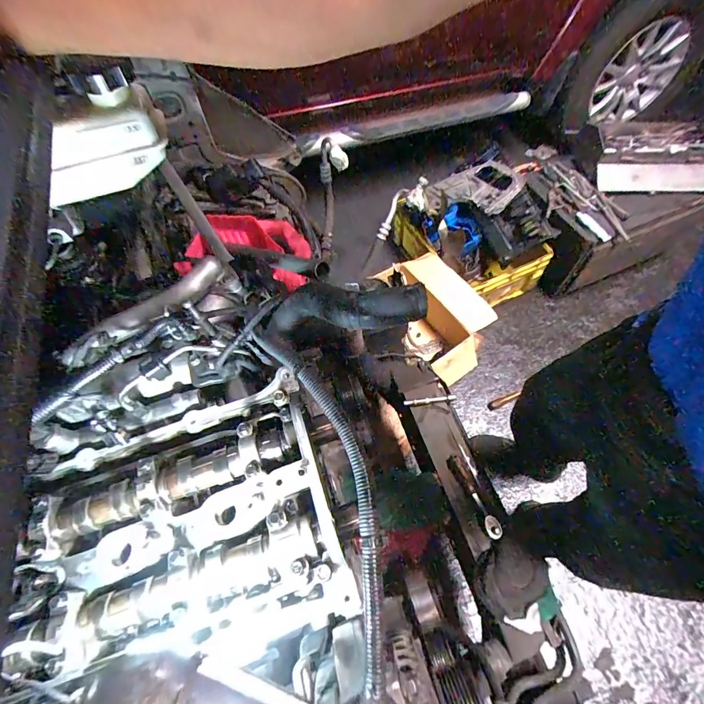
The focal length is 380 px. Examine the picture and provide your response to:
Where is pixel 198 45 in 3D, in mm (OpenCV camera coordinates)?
(-108, -216, 267)

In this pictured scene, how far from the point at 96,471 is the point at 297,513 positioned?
0.775 ft

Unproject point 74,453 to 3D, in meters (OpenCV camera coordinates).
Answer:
(-0.314, 0.114, 0.446)

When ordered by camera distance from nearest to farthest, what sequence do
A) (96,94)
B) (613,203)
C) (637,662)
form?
(96,94), (637,662), (613,203)

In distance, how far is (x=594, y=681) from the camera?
1.018 m

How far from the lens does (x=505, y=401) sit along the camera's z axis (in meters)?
1.395

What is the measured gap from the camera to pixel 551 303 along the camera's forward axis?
1.669 meters

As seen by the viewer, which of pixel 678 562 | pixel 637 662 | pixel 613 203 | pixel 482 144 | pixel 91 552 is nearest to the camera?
pixel 91 552

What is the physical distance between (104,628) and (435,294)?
1.288 metres

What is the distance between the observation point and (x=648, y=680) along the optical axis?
1018 mm

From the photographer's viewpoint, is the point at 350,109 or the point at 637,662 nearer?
the point at 637,662

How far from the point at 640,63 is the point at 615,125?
0.289 meters

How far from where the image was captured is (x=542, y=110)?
2119mm

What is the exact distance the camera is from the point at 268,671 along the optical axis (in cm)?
33.0

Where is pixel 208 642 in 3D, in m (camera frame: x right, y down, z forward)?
(-0.124, 0.252, 0.343)

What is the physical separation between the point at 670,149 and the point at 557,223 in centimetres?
60.2

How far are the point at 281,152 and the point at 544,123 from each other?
193.1cm

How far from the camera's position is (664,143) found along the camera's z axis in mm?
1530

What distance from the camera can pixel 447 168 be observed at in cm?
211.3

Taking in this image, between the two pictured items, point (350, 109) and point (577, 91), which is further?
point (577, 91)

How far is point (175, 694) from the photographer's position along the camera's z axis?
21.7 cm

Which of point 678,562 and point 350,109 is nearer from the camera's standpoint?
point 678,562

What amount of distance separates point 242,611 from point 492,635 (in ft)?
2.057
